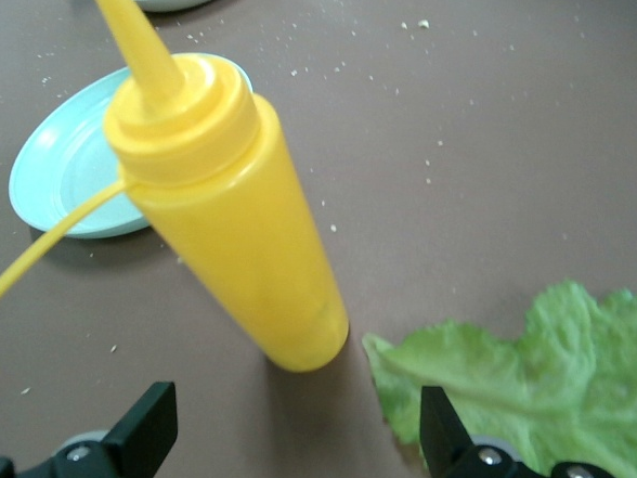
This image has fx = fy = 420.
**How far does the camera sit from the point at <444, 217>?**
0.248m.

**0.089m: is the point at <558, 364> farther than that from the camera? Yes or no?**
Yes.

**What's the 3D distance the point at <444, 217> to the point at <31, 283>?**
0.283m.

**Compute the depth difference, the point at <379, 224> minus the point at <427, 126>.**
-0.040m.

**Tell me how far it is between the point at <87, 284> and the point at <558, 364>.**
0.279m.

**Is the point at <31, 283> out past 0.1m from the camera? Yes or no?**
Yes.

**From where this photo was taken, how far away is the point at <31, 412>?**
0.237m.

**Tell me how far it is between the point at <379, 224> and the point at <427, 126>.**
0.091m.

